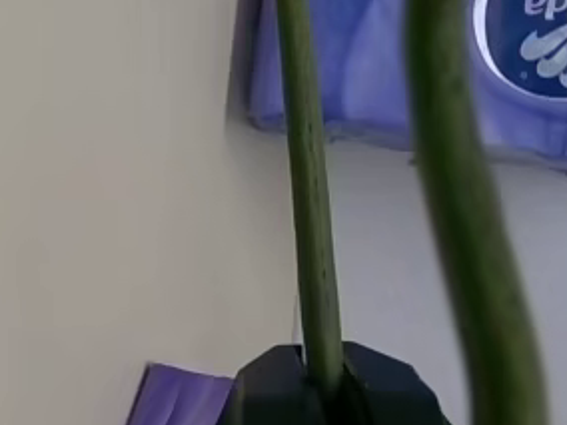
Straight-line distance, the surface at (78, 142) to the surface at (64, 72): 0.03 m.
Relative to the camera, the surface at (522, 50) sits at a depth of 0.47 m.
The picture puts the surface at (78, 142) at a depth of 0.33 m.
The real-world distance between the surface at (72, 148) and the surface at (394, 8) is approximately 0.21 m.
